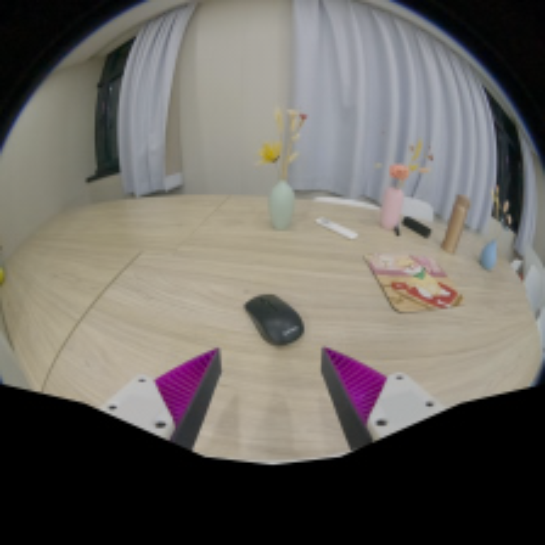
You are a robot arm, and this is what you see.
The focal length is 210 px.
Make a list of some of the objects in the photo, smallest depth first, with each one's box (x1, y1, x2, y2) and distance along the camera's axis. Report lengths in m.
1. black computer mouse: [246, 294, 304, 345], 0.292 m
2. colorful mouse pad: [365, 253, 462, 314], 0.410 m
3. yellow flower: [258, 141, 282, 165], 0.463 m
4. pink flower: [389, 163, 409, 180], 0.506 m
5. light green vase: [268, 180, 294, 231], 0.534 m
6. pink vase: [380, 187, 404, 229], 0.582 m
7. white chair: [401, 197, 433, 221], 1.098 m

